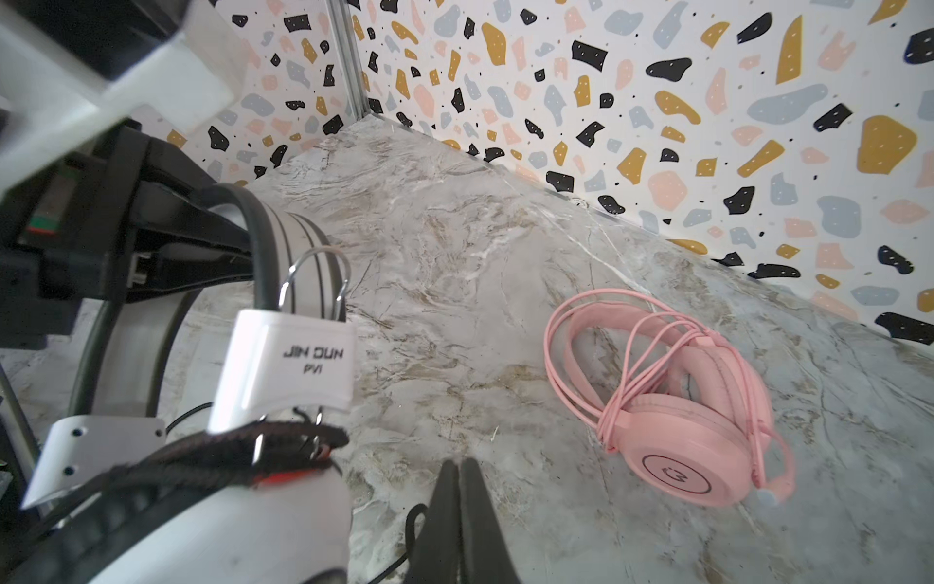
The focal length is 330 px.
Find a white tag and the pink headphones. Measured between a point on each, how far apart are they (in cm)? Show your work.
White tag: at (290, 354), depth ≈ 11.1 cm
Pink headphones: at (692, 447), depth ≈ 26.1 cm
Gap in the image plane ≈ 26.2 cm
Depth gap = 26.1 − 11.1 = 15.0 cm
Distance = √(gap in the image plane² + depth gap²) = √(26.2² + 15.0²) = 30.2 cm
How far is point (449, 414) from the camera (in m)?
0.37
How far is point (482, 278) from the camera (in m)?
0.49
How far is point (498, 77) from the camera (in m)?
0.57
